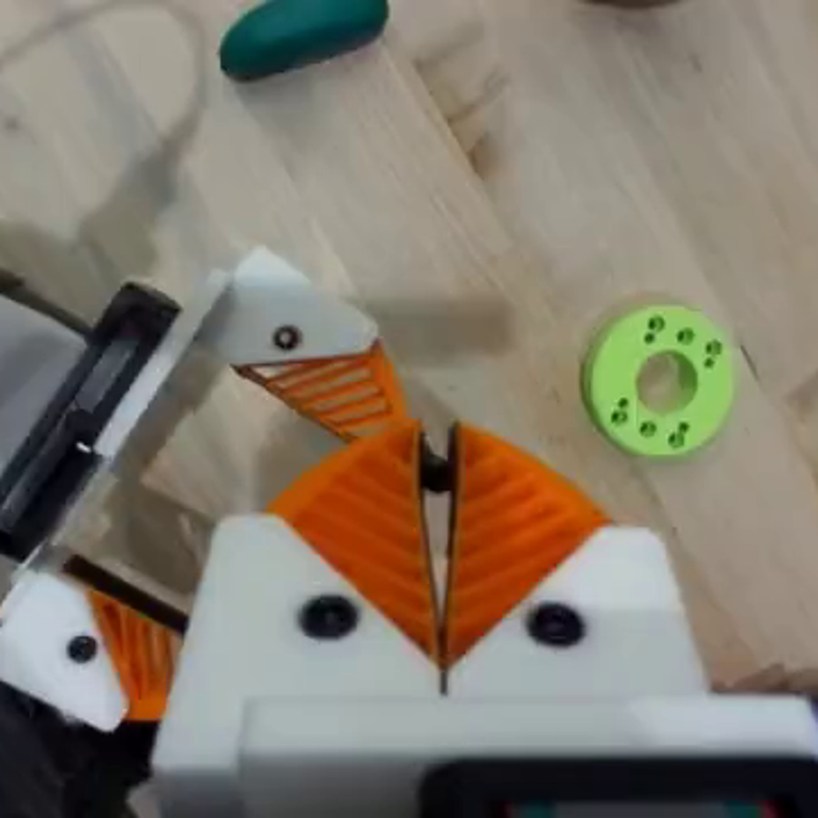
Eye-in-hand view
Prompt: need width of the bright green disc
I need it in inches. Round it.
Response: about 3 inches

Prompt: Estimate the camera's range to the bright green disc. I need it in inches. Round it.
Response: about 19 inches

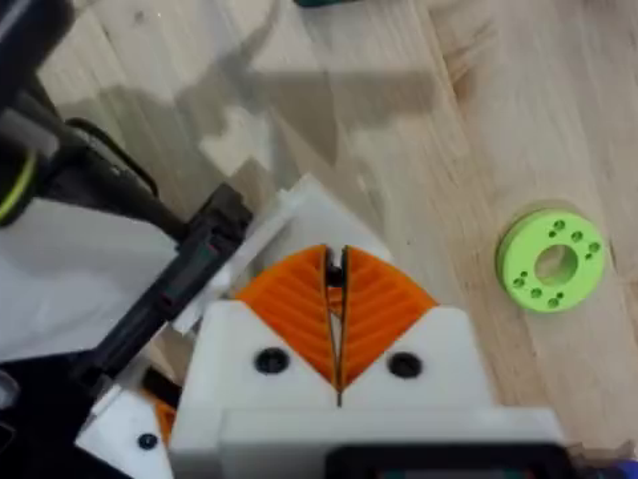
Prompt: Estimate the camera's range to the bright green disc. I need it in inches. Round it.
Response: about 16 inches

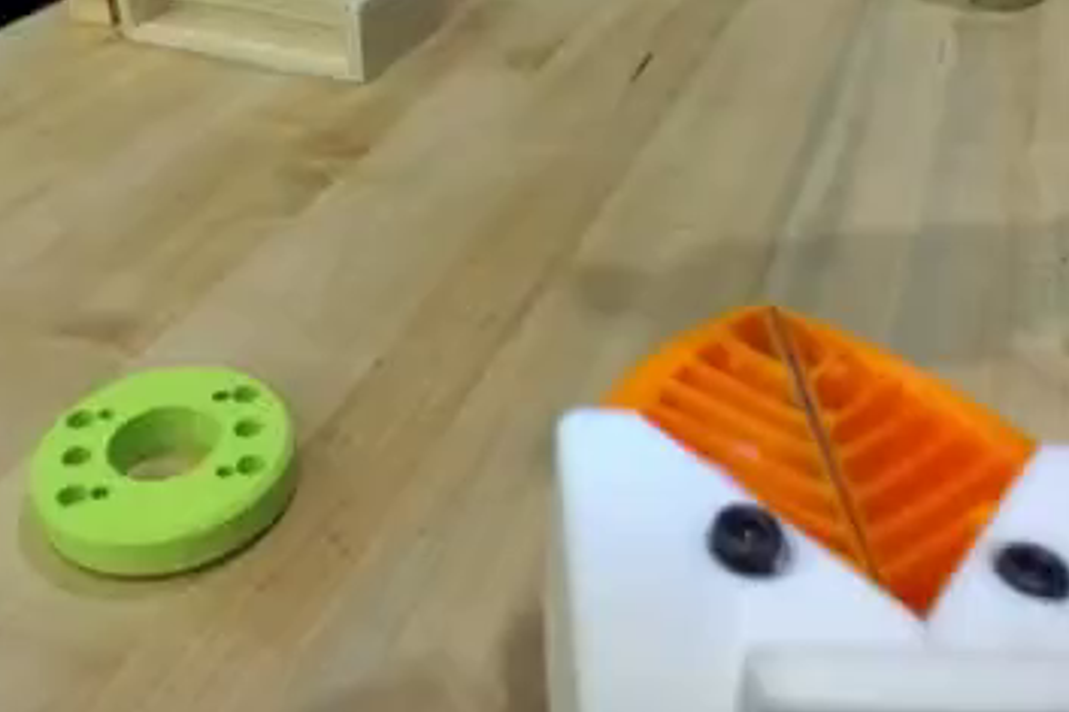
Prompt: Estimate the camera's range to the green disc. I need it in inches. Round it.
Response: about 16 inches

